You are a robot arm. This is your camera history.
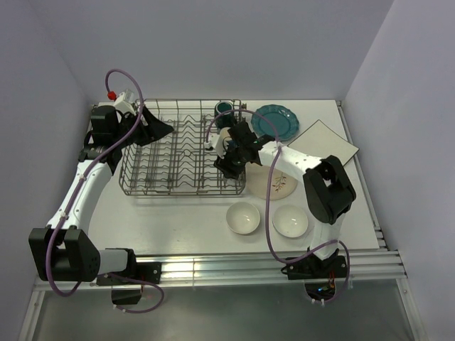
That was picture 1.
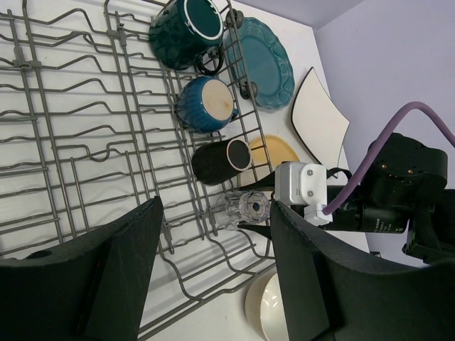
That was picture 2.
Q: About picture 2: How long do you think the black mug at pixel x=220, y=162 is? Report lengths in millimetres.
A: 95 mm.
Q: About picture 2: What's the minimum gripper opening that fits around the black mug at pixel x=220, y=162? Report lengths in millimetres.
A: 61 mm.
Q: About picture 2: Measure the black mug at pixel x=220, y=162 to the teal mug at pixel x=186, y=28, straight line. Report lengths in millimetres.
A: 189 mm.
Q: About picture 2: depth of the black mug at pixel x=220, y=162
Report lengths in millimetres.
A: 400 mm.
